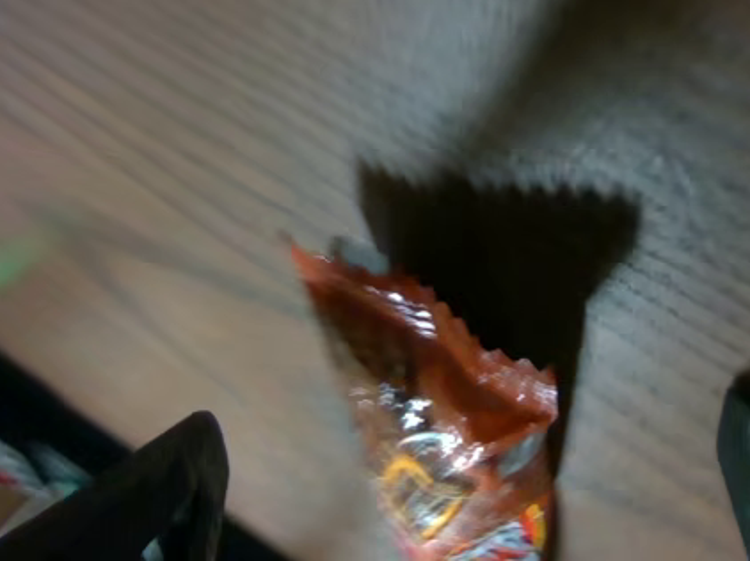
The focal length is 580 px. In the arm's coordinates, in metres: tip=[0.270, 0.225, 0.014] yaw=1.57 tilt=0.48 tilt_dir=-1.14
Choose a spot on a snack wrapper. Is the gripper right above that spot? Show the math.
Snack wrapper: at (452, 403)
Going straight down, the gripper lands at: (463, 436)
Gap right in the picture: about -0.003 m
Gap up in the picture: about 0.005 m
Picture right, in the arm's axes = (cos(yaw), sin(yaw)) = (cos(1.57), sin(1.57)) = (0.001, 1.000)
Picture up, in the arm's axes = (-sin(yaw), cos(yaw)) = (-1.000, 0.001)
Move = gap right * picture right + gap up * picture up = -0.003 * (0.001, 1.000) + 0.005 * (-1.000, 0.001) = (-0.005, -0.003) m
Goal = tip + move = (0.270, 0.225) + (-0.005, -0.003) = (0.265, 0.222) m
Length of the move = sqrt((-0.005)^2 + (-0.003)^2) = 0.006 m
Lined up (within 0.02 m)? 0.006 < 0.02, so yes
